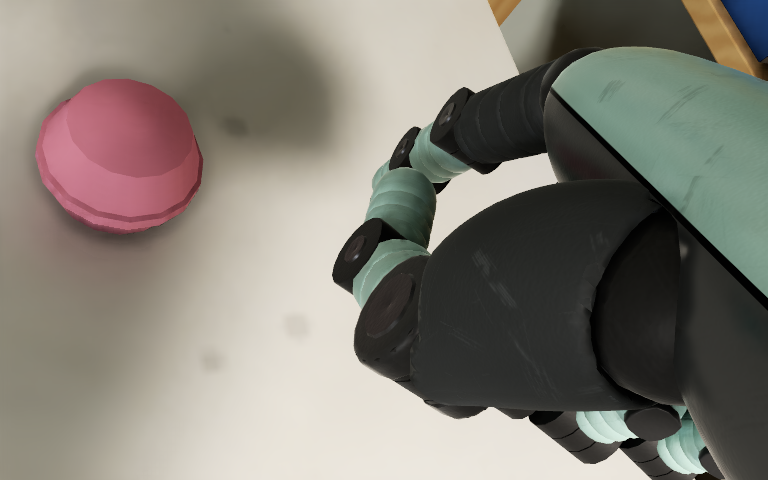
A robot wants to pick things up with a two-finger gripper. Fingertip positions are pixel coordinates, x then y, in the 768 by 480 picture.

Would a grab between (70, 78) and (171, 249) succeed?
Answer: Yes

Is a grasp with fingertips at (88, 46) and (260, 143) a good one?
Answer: No

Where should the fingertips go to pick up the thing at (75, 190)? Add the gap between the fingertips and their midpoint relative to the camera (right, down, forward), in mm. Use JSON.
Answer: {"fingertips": [[6, 133], [222, 197]], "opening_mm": 87, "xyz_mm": [-110, -30, 289]}

